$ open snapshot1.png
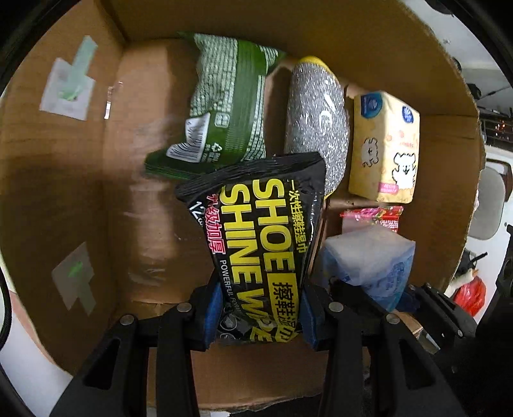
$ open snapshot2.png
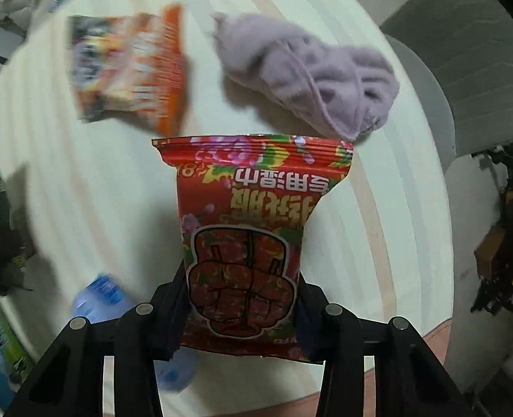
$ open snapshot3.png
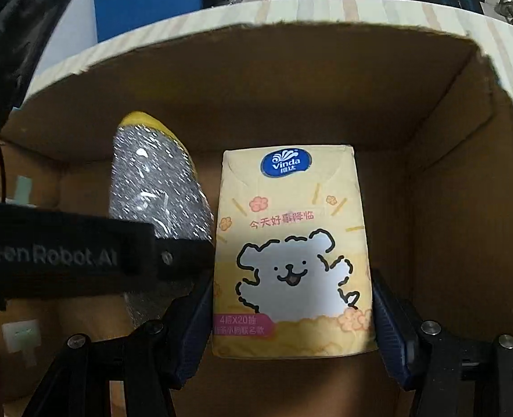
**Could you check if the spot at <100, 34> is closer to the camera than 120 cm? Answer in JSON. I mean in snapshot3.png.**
{"value": true}

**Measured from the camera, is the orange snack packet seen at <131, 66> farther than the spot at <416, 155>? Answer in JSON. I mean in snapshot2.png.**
{"value": false}

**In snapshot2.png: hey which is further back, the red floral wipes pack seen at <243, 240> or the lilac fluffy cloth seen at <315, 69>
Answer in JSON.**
{"value": "lilac fluffy cloth"}

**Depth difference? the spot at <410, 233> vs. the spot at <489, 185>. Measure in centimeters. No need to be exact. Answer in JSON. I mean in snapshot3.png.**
{"value_cm": 7}

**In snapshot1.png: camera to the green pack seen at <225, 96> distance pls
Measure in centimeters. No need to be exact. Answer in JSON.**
{"value_cm": 8}

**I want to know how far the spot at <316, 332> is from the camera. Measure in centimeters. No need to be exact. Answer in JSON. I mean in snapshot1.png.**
{"value_cm": 7}

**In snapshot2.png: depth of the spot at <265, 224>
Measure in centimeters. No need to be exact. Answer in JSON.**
{"value_cm": 8}

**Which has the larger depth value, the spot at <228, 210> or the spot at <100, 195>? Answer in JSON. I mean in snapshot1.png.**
{"value": "spot at <100, 195>"}

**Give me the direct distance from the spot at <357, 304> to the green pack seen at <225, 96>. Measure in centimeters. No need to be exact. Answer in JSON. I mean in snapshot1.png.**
{"value_cm": 12}

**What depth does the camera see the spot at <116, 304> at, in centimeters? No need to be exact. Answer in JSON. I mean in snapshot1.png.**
{"value_cm": 13}

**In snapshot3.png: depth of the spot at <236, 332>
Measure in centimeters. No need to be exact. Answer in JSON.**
{"value_cm": 9}

